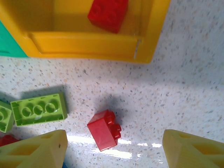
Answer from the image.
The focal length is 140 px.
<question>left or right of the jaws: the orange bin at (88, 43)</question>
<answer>Left.</answer>
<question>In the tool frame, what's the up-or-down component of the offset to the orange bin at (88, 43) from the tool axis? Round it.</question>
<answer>5 centimeters up.</answer>
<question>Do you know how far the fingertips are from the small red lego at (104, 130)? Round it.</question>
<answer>4 centimeters.</answer>
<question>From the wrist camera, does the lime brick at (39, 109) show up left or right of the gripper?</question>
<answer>Left.</answer>
